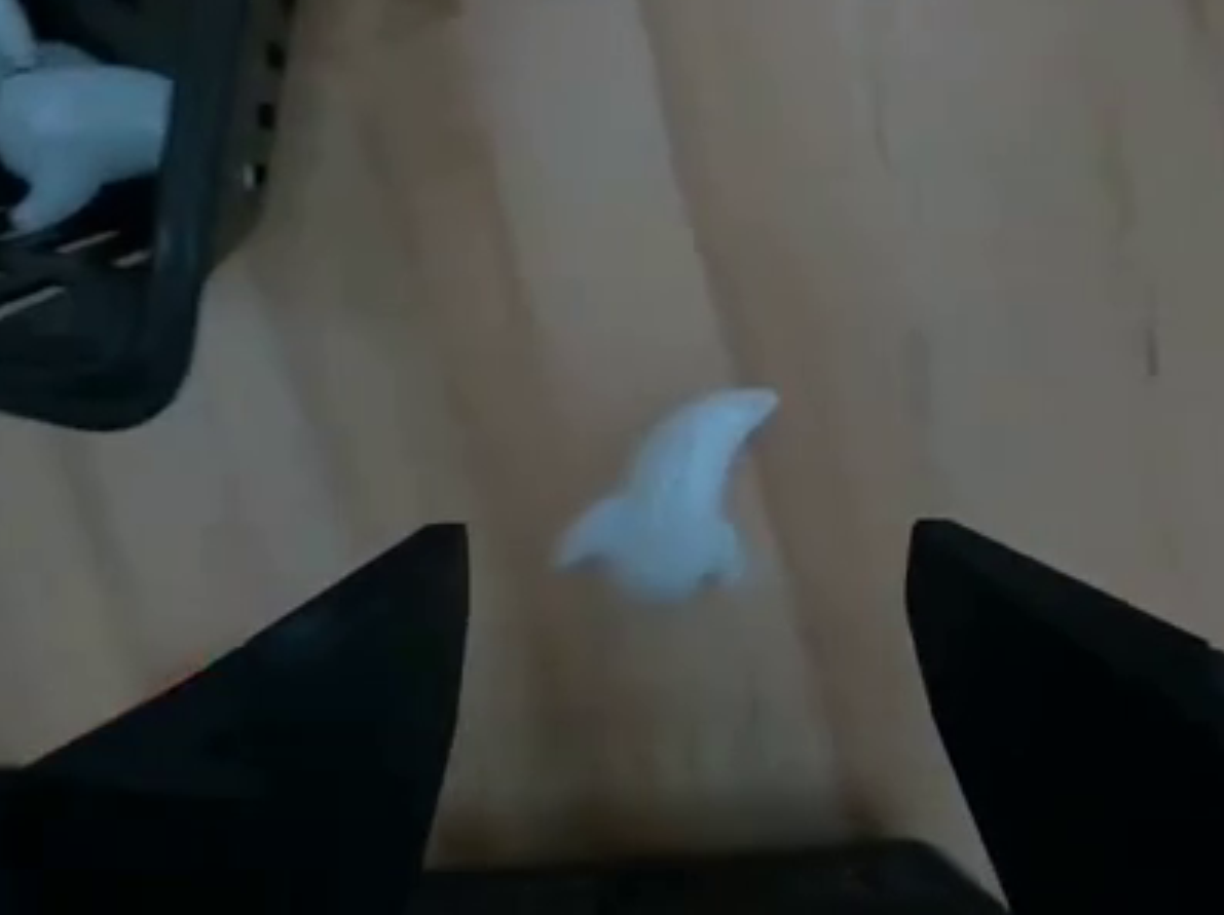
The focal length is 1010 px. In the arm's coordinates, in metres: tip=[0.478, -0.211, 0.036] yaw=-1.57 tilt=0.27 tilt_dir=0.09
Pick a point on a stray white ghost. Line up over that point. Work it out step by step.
Stray white ghost: pixel (673, 500)
Going straight down, the gripper lands at: (678, 506)
Error right in the picture ~ 0.000 m
Error up in the picture ~ 0.001 m
Picture right, in the arm's axes = (cos(yaw), sin(yaw)) = (cos(-1.57), sin(-1.57)) = (0.001, -1.000)
Picture up, in the arm's axes = (-sin(yaw), cos(yaw)) = (1.000, 0.001)
Move = error right * picture right + error up * picture up = 0.000 * (0.001, -1.000) + 0.001 * (1.000, 0.001) = (0.001, 0.000) m
New position = tip + move = (0.478, -0.211) + (0.001, 0.000) = (0.479, -0.211) m
Distance to move = sqrt(0.001**2 + 0.000**2) = 0.001 m
Lined up before moving (within 0.02 m)? 0.001 < 0.02, so yes
